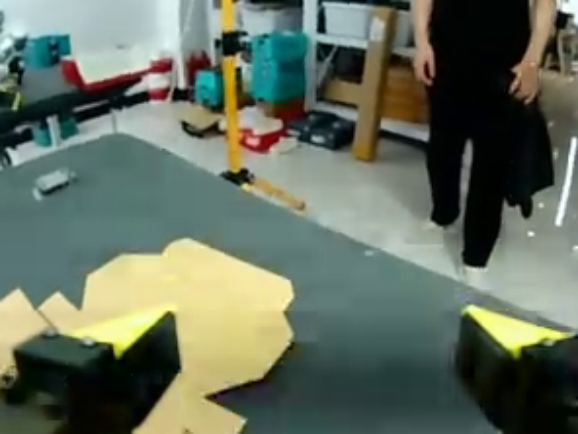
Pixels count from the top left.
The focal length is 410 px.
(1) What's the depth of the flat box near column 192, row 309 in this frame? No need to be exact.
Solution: 44 cm
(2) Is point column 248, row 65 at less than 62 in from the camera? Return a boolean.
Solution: false
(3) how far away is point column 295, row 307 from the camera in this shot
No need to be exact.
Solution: 45 cm
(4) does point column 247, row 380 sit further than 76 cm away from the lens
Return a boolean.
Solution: false
